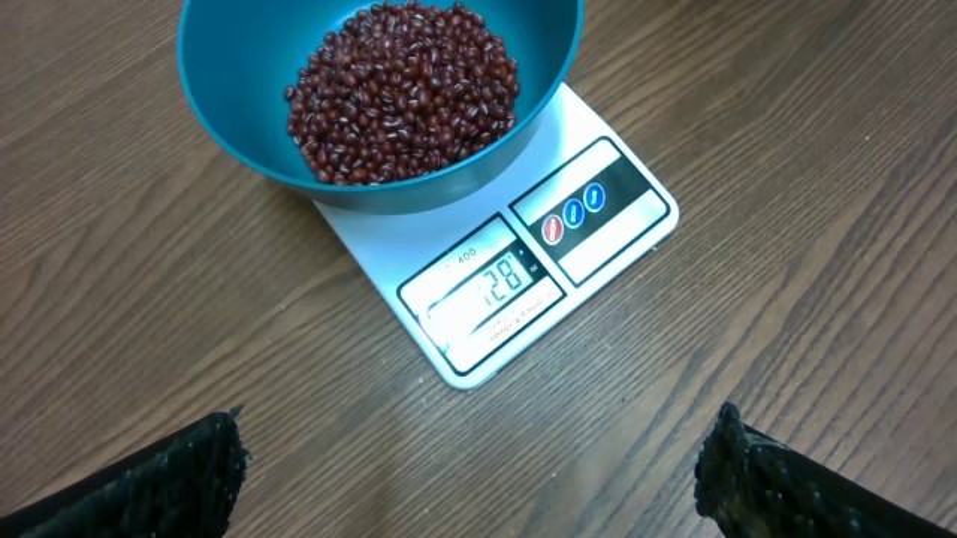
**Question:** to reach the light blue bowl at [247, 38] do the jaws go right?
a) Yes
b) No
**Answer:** b) No

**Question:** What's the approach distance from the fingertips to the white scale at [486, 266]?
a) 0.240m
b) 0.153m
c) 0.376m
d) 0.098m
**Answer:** b) 0.153m

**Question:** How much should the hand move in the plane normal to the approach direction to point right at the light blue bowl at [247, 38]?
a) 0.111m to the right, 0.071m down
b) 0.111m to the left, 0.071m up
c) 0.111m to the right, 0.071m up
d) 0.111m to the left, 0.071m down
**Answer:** b) 0.111m to the left, 0.071m up

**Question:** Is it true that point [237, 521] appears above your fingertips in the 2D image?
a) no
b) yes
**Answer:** a) no

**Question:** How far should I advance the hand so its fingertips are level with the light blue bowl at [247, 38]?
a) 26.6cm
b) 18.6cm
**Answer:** b) 18.6cm

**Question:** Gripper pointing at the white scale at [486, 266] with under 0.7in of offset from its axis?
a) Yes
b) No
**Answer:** b) No

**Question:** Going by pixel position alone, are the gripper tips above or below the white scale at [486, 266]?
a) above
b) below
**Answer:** b) below

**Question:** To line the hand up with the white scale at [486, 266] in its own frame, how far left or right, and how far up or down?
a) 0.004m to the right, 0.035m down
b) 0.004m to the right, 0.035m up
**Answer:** a) 0.004m to the right, 0.035m down

